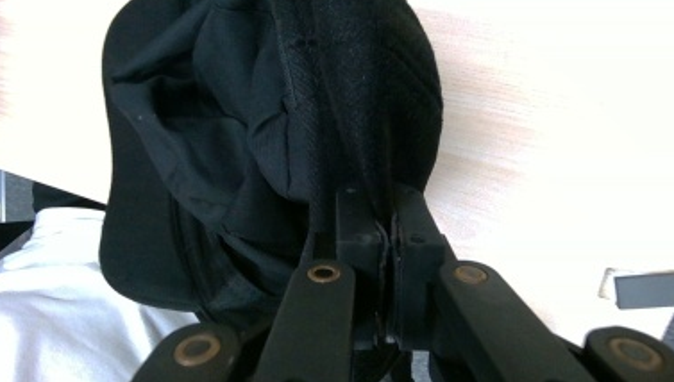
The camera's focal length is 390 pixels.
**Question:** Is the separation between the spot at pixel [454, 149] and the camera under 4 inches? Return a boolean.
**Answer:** false

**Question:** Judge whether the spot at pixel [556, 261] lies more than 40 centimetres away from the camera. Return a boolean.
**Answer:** false

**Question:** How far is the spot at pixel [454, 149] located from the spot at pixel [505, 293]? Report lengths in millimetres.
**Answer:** The spot at pixel [454, 149] and the spot at pixel [505, 293] sit about 190 millimetres from each other.

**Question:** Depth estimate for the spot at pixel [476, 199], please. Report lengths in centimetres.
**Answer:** Relative to the camera, the spot at pixel [476, 199] sits at a depth of 24.7 centimetres.

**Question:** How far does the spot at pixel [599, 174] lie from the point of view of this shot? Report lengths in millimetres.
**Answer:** The camera is separated from the spot at pixel [599, 174] by 224 millimetres.

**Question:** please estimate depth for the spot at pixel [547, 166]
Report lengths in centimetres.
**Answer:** The distance from the camera to the spot at pixel [547, 166] is 23.1 centimetres.

